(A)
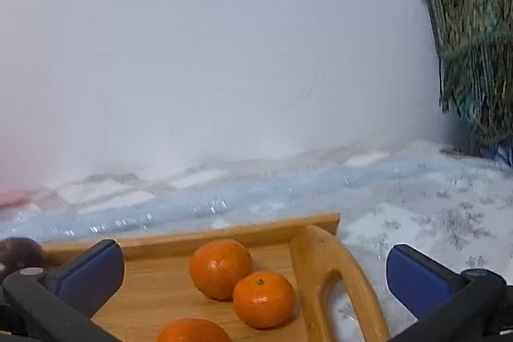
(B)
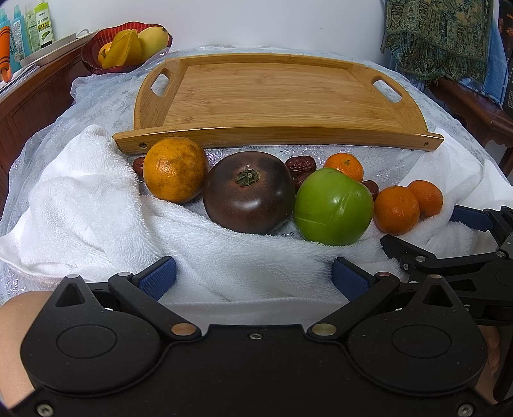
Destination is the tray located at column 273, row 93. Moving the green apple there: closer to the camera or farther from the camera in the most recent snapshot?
Farther
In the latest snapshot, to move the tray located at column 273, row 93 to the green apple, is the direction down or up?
Down
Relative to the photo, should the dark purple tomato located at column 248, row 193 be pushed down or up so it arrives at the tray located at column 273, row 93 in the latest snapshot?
Up
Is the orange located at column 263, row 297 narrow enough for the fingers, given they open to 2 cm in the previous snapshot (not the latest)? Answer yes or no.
No
